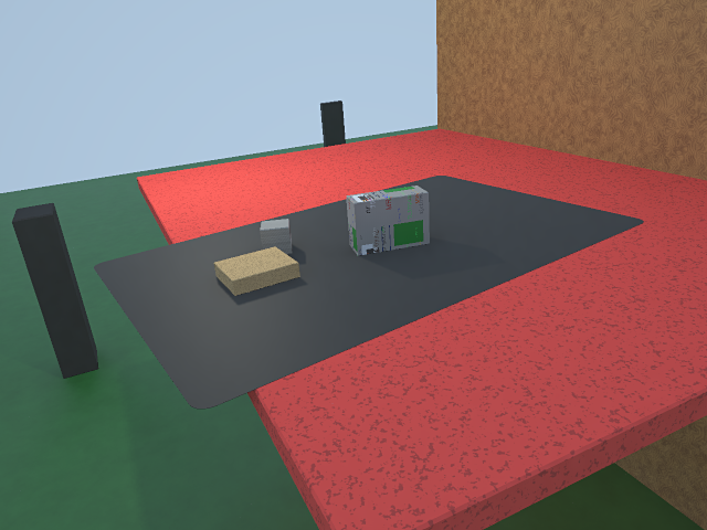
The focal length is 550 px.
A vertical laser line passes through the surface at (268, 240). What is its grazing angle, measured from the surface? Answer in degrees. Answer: Approximately 0°
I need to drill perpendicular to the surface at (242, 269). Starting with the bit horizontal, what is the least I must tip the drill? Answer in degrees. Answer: Approximately 90°
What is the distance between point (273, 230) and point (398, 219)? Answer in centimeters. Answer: Approximately 17 cm
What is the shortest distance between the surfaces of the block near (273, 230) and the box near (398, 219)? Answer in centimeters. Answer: Approximately 8 cm
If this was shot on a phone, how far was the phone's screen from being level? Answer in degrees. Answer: Approximately 67°
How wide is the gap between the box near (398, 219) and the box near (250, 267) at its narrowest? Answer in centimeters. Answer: Approximately 9 cm
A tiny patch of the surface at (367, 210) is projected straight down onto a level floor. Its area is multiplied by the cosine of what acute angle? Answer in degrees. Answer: Approximately 90°
